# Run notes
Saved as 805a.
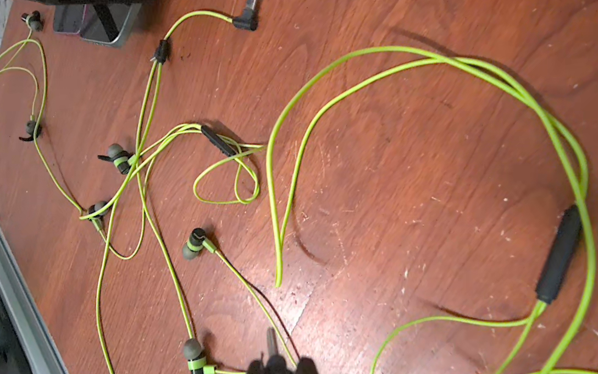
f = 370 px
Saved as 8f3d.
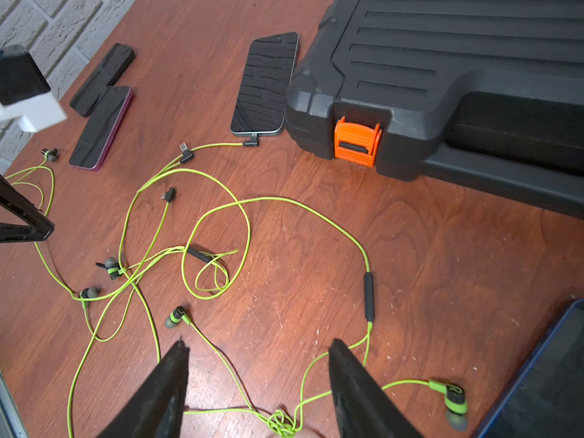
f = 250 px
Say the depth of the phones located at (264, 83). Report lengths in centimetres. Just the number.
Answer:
30.7
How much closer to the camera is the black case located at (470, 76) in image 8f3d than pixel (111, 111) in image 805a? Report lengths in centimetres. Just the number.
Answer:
15.0
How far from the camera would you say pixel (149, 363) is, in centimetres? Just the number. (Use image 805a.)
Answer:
27.8
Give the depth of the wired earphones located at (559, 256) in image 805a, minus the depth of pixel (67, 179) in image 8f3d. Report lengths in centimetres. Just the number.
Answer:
-19.4
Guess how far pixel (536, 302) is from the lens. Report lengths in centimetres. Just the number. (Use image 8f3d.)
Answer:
19.8
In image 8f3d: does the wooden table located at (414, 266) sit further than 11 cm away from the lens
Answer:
yes
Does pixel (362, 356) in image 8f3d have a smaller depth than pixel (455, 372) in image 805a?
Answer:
no
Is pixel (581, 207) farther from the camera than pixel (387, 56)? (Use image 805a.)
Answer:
no
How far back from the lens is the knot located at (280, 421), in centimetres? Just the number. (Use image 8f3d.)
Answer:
19.8
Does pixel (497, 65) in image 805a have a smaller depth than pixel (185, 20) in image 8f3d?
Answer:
yes
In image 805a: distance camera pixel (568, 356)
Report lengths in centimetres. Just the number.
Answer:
14.9
